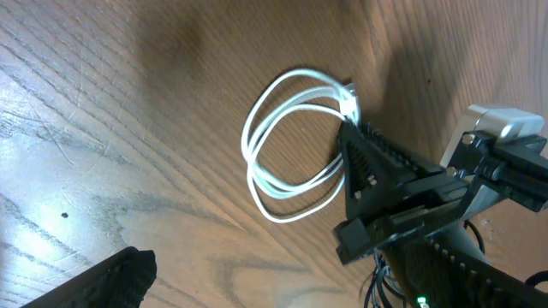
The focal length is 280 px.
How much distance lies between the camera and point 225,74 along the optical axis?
186mm

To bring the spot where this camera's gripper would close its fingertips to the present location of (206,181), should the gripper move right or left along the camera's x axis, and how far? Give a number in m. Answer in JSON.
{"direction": "left", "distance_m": 0.051}

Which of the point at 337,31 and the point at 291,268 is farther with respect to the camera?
the point at 291,268

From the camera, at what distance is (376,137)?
23.0 centimetres

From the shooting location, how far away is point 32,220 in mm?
166

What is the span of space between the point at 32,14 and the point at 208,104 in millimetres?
97

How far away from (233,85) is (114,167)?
9.4 centimetres

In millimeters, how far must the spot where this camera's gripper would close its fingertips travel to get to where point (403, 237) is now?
111

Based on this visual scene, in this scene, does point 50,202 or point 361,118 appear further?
point 361,118

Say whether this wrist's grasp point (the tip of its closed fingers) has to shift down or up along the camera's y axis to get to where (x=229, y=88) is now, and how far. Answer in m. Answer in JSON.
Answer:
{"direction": "up", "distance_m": 0.080}

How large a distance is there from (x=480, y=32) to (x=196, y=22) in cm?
29.0

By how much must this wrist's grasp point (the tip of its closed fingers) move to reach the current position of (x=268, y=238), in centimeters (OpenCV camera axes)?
(-0.6, 4.3, 16.3)

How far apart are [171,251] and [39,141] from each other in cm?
11.6

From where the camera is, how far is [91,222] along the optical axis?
18.2cm

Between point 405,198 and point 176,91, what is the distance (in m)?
0.16

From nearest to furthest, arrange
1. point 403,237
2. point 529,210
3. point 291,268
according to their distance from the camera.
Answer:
point 403,237 → point 291,268 → point 529,210

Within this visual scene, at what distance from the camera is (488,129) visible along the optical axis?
15.8 cm

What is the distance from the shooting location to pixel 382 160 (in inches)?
7.78

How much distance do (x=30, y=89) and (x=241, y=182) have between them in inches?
5.52

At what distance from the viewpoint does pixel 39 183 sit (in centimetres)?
16.1

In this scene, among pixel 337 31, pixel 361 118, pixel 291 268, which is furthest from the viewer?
pixel 291 268

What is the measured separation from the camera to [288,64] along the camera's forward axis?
0.20m

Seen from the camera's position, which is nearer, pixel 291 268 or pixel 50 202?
pixel 50 202

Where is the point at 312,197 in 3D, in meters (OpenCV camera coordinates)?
(0.034, 0.039, 0.263)

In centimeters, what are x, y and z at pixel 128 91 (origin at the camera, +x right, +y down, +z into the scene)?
(-8.8, -3.8, 16.4)

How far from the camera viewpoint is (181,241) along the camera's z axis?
0.22 metres

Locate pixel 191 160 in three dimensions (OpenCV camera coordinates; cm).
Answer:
(-6.0, 0.3, 19.7)
